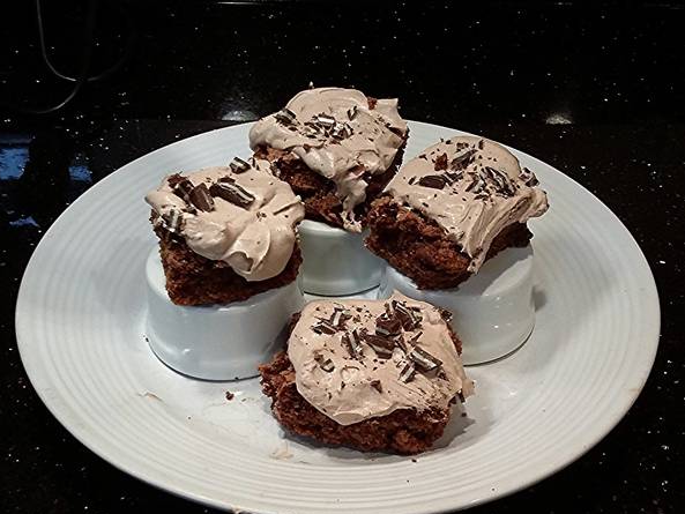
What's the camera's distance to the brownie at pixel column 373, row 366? Approx. 61.1 centimeters.
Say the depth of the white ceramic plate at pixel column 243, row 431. Approx. 64.7 centimeters.
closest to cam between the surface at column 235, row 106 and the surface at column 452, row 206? The surface at column 452, row 206.
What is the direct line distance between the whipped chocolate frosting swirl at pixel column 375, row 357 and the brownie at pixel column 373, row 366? Approx. 0.6 centimeters.
